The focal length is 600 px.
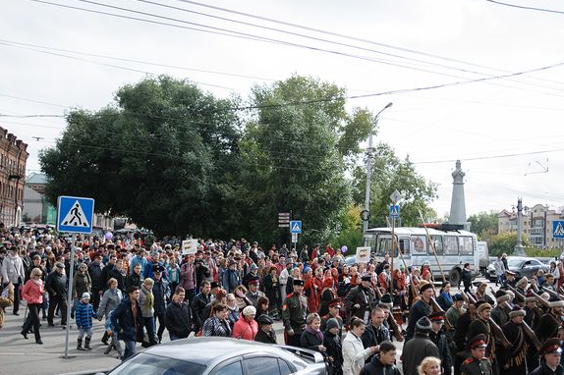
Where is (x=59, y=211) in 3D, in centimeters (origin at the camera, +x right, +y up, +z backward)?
(-437, -47, -1168)

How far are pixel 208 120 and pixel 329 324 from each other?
40510 mm

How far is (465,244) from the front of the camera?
31.9m

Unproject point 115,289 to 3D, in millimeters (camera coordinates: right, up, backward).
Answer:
(-3548, -2166, -12666)

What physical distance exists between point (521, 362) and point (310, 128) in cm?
2872

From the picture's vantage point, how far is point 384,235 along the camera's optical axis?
95.0 ft

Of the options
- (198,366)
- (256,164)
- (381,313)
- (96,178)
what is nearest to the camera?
(198,366)

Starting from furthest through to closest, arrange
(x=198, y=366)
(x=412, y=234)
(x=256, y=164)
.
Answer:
(x=256, y=164), (x=412, y=234), (x=198, y=366)

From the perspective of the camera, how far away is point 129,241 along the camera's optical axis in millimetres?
41949

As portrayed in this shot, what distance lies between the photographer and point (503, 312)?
1073 cm

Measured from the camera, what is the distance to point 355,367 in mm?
8171

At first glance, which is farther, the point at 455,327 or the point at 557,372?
the point at 455,327

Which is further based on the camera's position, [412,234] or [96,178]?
[96,178]

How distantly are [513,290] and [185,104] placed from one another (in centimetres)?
3743

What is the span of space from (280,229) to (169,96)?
56.0ft

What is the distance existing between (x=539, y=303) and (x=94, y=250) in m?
14.6

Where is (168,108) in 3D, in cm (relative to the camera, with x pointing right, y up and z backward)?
(-873, 608, -4595)

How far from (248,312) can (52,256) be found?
9.87m

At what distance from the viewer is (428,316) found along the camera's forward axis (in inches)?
368

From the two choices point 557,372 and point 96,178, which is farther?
point 96,178

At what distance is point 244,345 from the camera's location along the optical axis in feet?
23.5

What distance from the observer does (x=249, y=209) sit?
41.7 m

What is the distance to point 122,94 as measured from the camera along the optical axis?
158 ft
